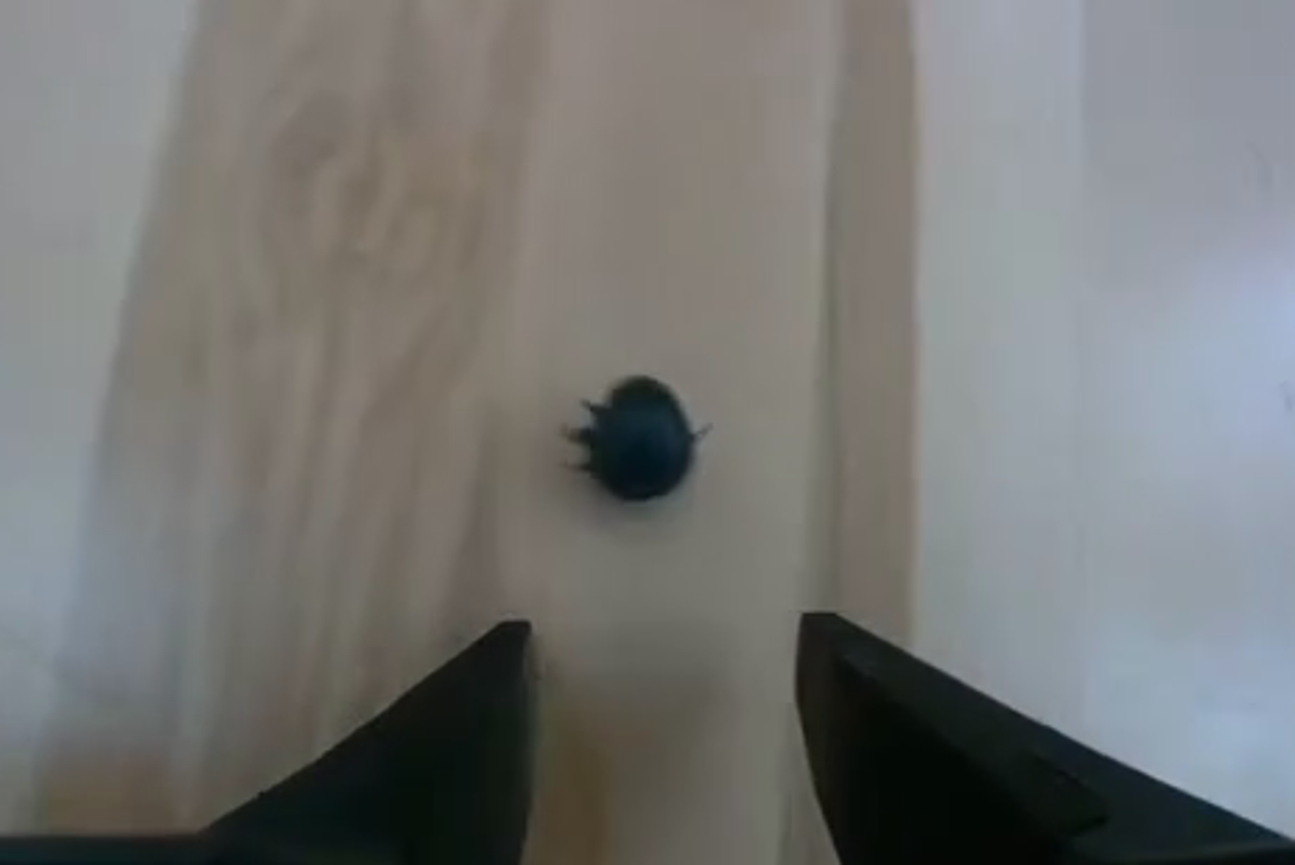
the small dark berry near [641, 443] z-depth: 11.6 centimeters
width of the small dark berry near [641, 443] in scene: 1.5 centimeters
